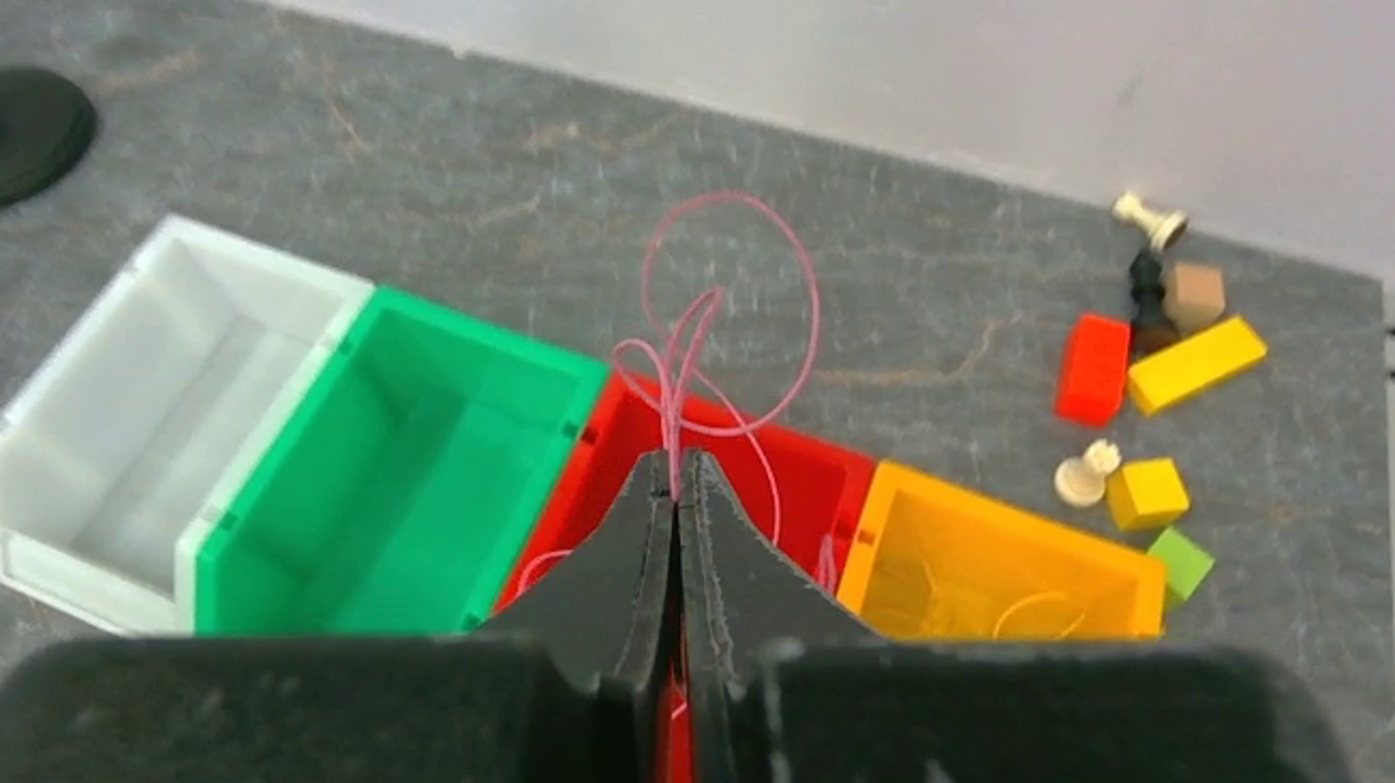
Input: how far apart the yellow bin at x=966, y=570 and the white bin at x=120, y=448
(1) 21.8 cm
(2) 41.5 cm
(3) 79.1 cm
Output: 2
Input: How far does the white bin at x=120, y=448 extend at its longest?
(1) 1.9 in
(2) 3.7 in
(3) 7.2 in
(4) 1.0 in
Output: 3
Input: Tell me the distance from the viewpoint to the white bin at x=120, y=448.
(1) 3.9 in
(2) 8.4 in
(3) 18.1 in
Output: 3
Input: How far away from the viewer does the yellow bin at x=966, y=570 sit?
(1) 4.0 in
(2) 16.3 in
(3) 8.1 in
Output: 2
